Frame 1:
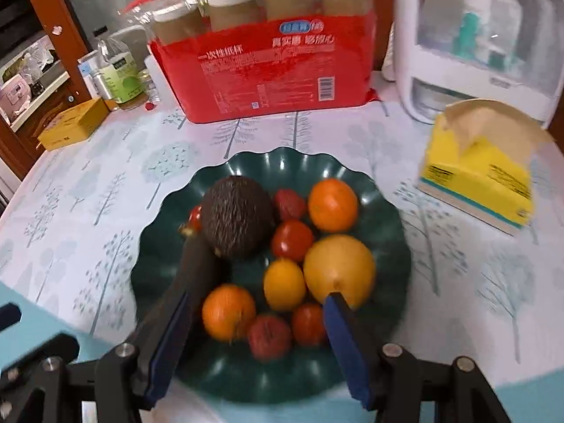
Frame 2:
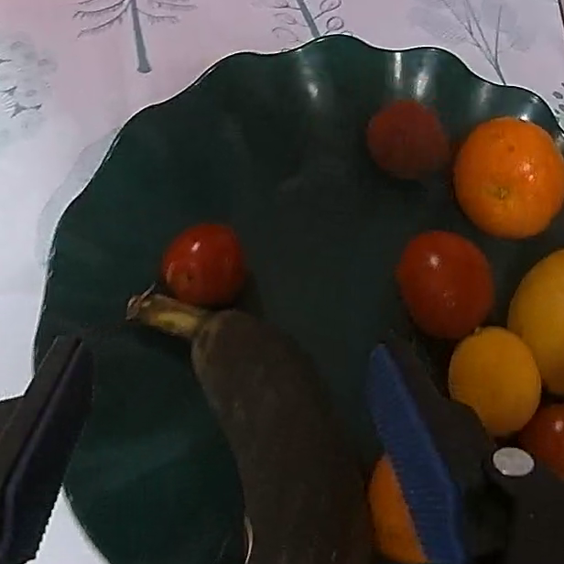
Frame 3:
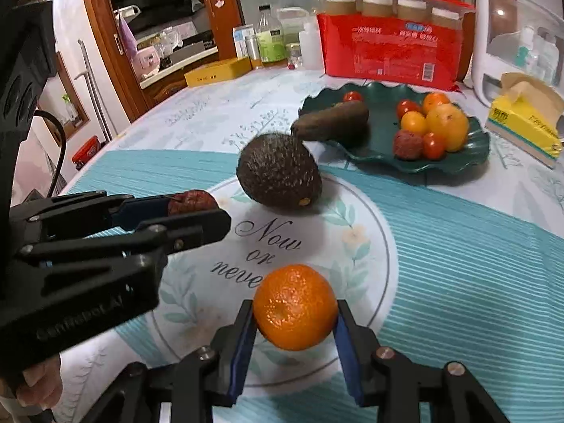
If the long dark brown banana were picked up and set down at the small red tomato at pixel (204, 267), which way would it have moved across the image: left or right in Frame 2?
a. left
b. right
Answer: a
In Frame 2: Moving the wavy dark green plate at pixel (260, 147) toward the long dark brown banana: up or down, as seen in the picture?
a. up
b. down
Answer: b
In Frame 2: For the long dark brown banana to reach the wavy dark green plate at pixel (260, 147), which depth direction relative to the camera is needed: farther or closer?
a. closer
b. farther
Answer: b
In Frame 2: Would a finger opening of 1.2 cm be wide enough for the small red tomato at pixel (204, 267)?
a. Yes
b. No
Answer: b
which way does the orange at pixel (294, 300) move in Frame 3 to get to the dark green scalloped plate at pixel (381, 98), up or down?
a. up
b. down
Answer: a
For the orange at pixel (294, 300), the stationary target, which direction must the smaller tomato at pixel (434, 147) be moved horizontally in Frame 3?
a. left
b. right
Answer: a
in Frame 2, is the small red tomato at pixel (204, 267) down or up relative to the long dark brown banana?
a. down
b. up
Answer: b
